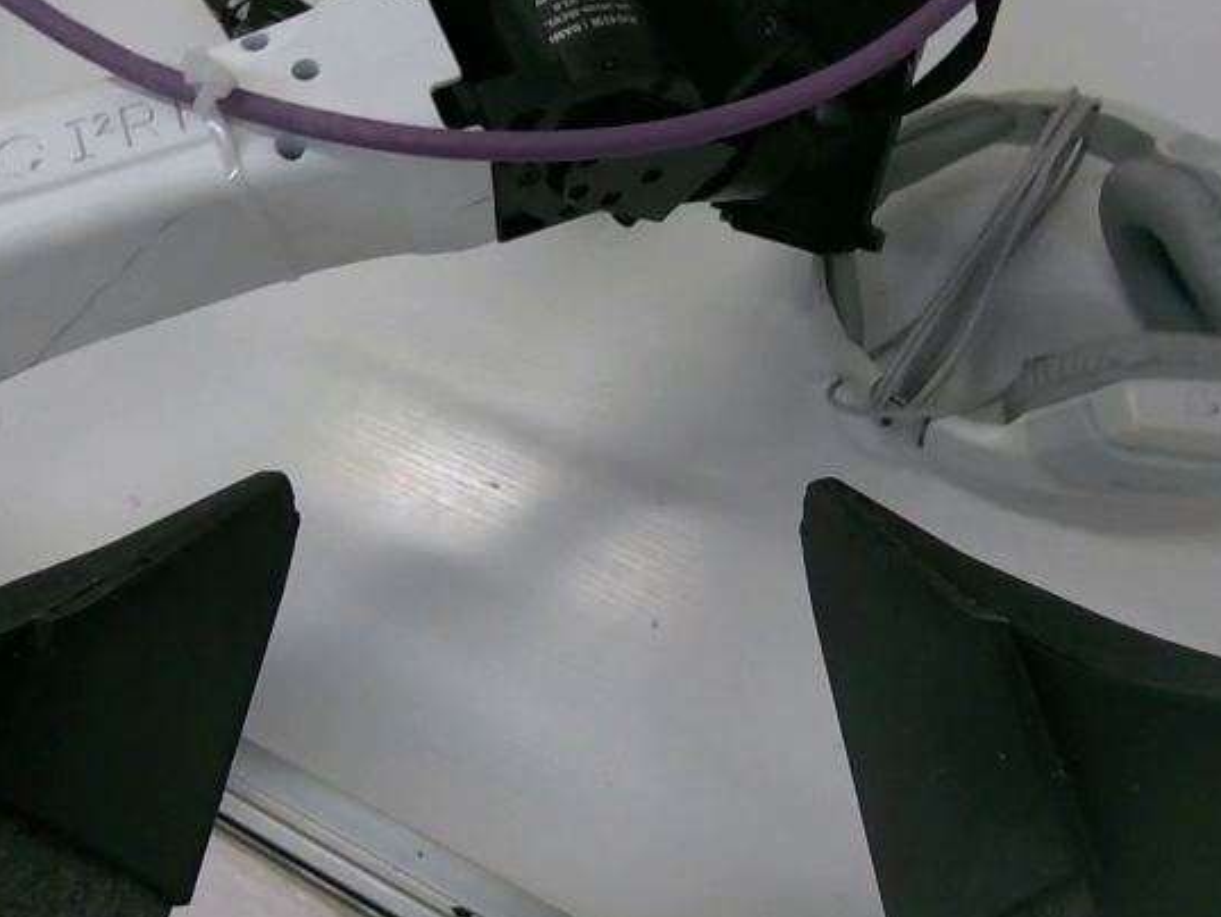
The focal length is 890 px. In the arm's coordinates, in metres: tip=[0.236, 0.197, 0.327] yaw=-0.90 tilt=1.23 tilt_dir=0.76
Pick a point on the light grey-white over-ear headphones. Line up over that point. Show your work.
Light grey-white over-ear headphones: pixel (1172, 409)
Spot straight below the gripper: (711, 636)
Offset right in the image: about 0.183 m
Offset up in the image: about 0.072 m
Image right, in the arm's axes = (cos(yaw), sin(yaw)) = (cos(-0.90), sin(-0.90)) = (0.622, -0.783)
Image up, in the arm's axes = (-sin(yaw), cos(yaw)) = (0.783, 0.622)
Move = offset right * image right + offset up * image up = 0.183 * (0.622, -0.783) + 0.072 * (0.783, 0.622) = (0.170, -0.099) m
Target = tip + move = (0.236, 0.197) + (0.170, -0.099) = (0.406, 0.098) m
Distance to move = sqrt(0.170^2 + (-0.099)^2) = 0.197 m
Lined up to begin with (within 0.02 m)? 0.197 >= 0.02, so no
